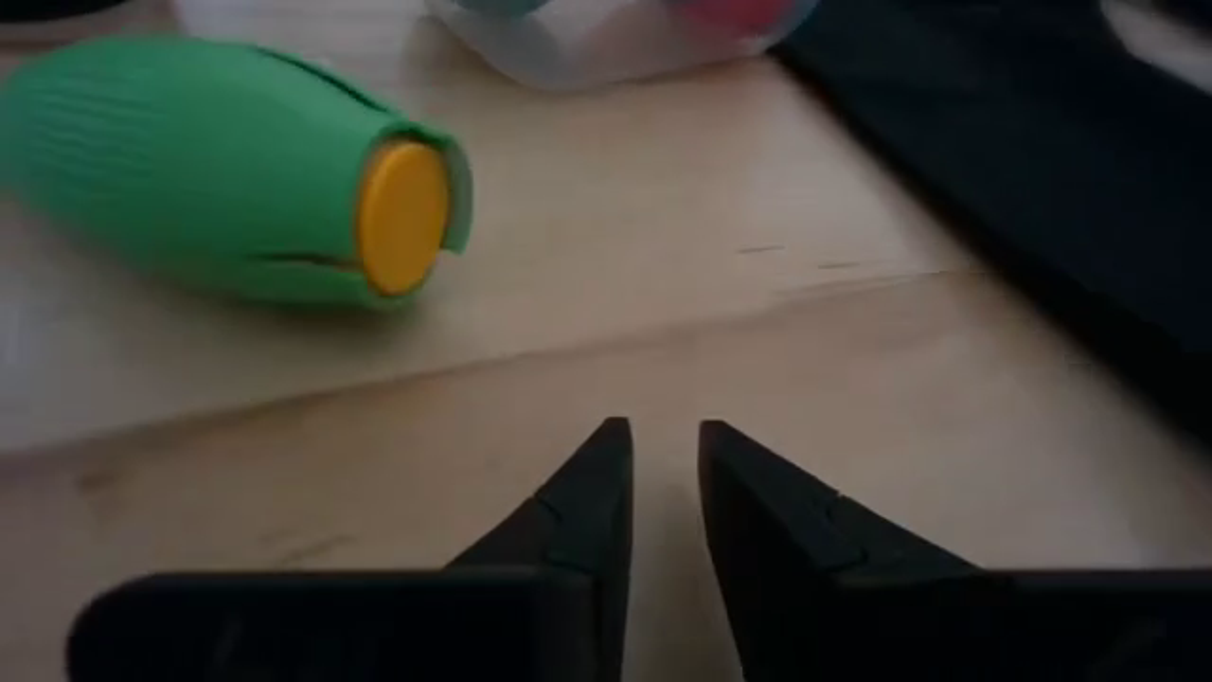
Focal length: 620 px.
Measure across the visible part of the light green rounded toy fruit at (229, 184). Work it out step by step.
True size ≈ 4.4 cm
Opposite edges: (209, 288), (257, 48)
Apparent size = √((257 − 209)² + (288 − 48)²) = 245 px
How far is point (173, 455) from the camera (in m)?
0.102
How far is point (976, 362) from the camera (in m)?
0.152
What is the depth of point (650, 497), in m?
0.114
